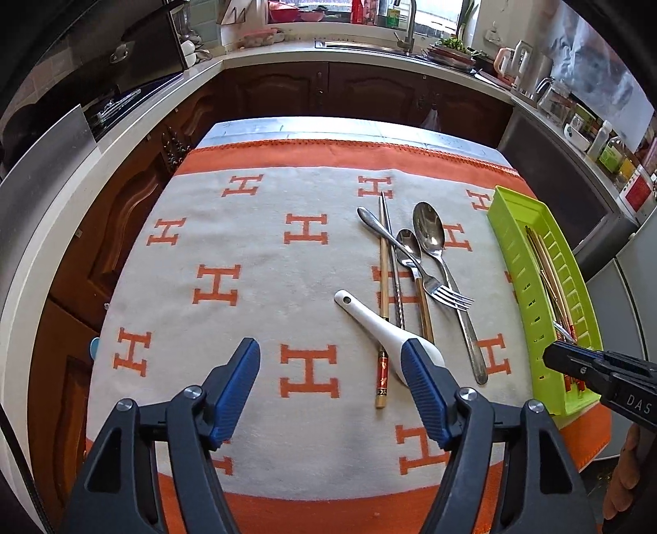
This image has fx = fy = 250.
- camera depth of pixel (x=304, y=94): 67.5 centimeters
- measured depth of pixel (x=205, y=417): 6.8 centimeters
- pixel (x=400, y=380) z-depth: 18.9 centimeters
